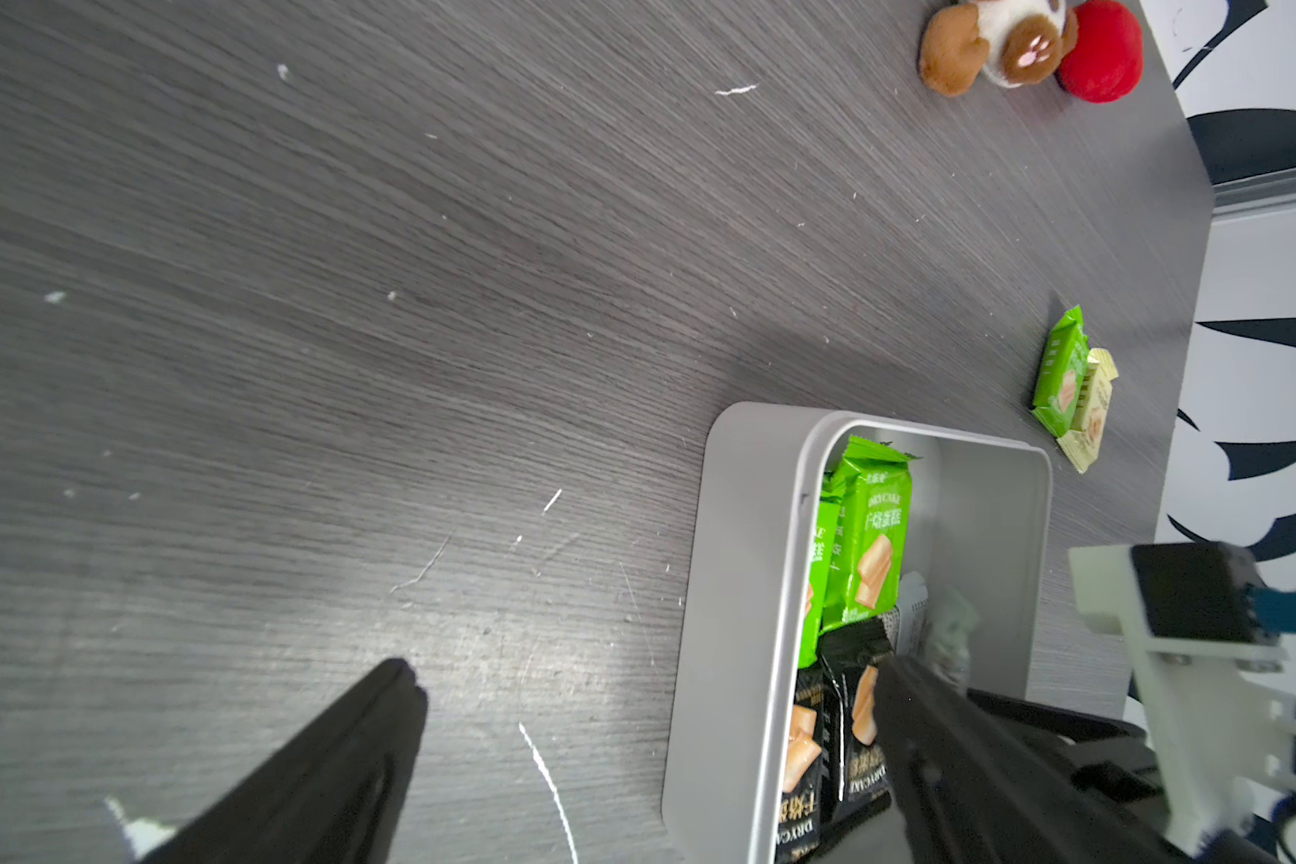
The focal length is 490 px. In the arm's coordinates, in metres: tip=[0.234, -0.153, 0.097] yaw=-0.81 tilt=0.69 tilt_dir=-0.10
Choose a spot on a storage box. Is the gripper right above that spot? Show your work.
Storage box: at (721, 756)
Going straight down, the gripper lands at: (501, 563)
Error right in the image ≈ 0.073 m
Error up in the image ≈ -0.072 m
Image right, in the arm's axes = (cos(yaw), sin(yaw)) = (cos(-0.81), sin(-0.81)) = (0.689, -0.724)
Image up, in the arm's axes = (-sin(yaw), cos(yaw)) = (0.724, 0.689)
Move = error right × image right + error up × image up = 0.073 × (0.689, -0.724) + (-0.072) × (0.724, 0.689) = (-0.002, -0.102) m
New position = tip + move = (0.234, -0.153) + (-0.002, -0.102) = (0.232, -0.255) m
Length of the move = √((-0.002)² + (-0.102)²) = 0.102 m
Lined up (within 0.02 m)? 0.102 ≥ 0.02, so no
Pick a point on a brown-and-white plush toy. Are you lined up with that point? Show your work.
Brown-and-white plush toy: at (1017, 20)
Going straight down, the gripper lands at: (501, 563)
Error right in the image ≈ 0.266 m
Error up in the image ≈ 0.239 m
Image right, in the arm's axes = (cos(yaw), sin(yaw)) = (cos(-0.81), sin(-0.81)) = (0.689, -0.724)
Image up, in the arm's axes = (-sin(yaw), cos(yaw)) = (0.724, 0.689)
Move = error right × image right + error up × image up = 0.266 × (0.689, -0.724) + 0.239 × (0.724, 0.689) = (0.356, -0.028) m
New position = tip + move = (0.234, -0.153) + (0.356, -0.028) = (0.590, -0.181) m
Length of the move = √(0.356² + (-0.028)²) = 0.357 m
Lined up (within 0.02 m)? 0.357 ≥ 0.02, so no
